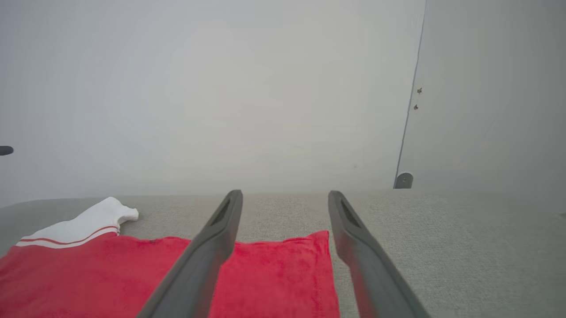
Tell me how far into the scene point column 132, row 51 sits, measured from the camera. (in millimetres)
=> 459 millimetres.
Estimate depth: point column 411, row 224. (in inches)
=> 11.1 inches.
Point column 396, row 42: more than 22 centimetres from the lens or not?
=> Yes.
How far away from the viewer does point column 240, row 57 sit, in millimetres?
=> 452 millimetres.
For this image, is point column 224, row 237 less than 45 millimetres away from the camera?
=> No.
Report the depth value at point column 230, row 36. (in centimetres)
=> 43.5 centimetres.
